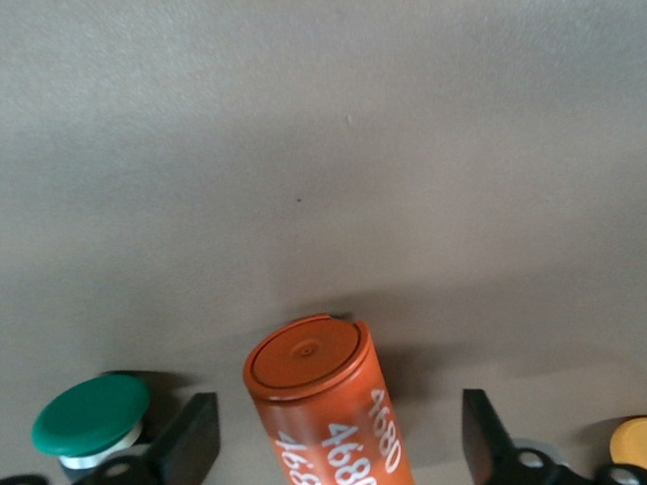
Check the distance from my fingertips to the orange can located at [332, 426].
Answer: 22 millimetres
